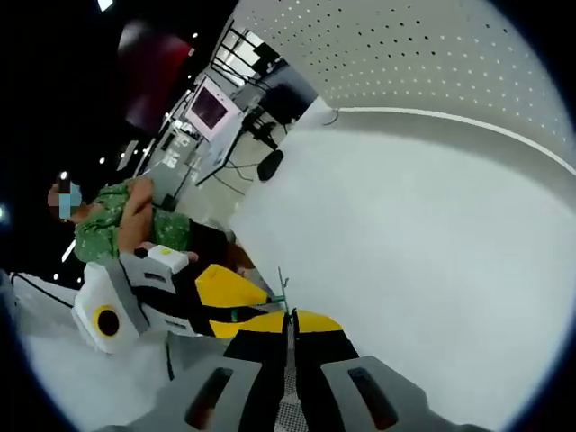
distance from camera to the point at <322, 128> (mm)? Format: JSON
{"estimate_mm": 443}

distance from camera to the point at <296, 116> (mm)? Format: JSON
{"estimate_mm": 2396}

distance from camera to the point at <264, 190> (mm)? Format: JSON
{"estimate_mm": 502}

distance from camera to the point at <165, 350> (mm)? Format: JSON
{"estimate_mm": 177}

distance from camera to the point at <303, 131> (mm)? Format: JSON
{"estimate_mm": 500}

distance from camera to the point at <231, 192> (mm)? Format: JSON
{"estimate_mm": 2968}

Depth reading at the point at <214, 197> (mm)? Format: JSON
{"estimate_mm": 3382}

